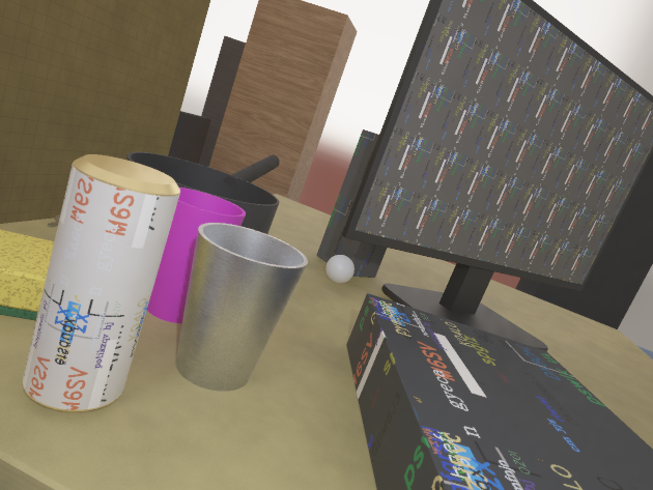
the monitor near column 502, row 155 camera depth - 599 millimetres
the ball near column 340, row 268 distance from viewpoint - 629 millimetres
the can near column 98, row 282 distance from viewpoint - 231 millimetres
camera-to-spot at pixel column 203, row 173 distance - 600 millimetres
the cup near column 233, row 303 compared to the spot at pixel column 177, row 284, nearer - the cup near column 233, row 303
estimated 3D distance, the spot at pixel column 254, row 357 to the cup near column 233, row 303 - 52 millimetres
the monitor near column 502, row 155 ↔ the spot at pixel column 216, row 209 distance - 381 millimetres
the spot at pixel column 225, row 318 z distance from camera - 297 millimetres
